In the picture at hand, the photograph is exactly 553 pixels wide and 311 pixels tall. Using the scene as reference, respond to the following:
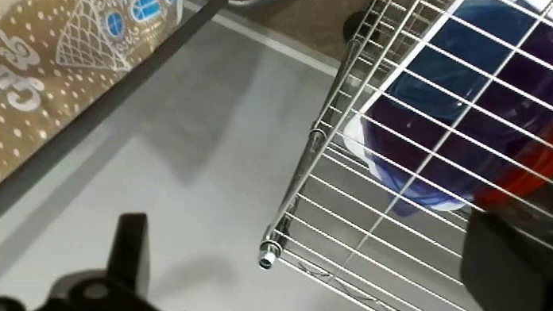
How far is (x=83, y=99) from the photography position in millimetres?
356

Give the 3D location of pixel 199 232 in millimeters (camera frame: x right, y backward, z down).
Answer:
(-120, -885, 118)

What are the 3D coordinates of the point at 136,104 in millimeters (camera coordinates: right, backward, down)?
(-268, -1092, -98)

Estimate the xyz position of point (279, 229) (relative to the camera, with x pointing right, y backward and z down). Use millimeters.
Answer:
(2, -712, 91)

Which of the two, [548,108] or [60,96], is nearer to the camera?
[60,96]

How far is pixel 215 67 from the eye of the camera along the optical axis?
134.4 centimetres

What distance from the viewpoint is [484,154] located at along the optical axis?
0.762 meters

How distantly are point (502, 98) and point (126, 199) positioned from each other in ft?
1.742

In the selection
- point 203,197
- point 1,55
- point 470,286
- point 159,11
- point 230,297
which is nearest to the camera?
point 470,286

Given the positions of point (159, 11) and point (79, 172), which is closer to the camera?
point (159, 11)

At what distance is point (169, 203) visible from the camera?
909mm

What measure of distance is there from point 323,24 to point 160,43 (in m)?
1.161

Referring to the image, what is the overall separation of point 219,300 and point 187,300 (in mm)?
47

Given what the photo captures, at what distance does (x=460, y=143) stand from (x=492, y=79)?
0.314 feet

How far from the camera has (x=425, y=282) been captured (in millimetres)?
1007

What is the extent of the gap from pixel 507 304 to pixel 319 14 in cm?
148.1

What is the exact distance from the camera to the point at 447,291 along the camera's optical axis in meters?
1.009

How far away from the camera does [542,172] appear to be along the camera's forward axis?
754 mm

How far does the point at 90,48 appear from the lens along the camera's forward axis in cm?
38.4

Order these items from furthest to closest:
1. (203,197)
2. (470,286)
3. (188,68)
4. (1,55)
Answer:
(188,68) → (203,197) → (1,55) → (470,286)

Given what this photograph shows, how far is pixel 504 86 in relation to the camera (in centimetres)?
70.3

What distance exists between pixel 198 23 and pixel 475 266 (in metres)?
1.012
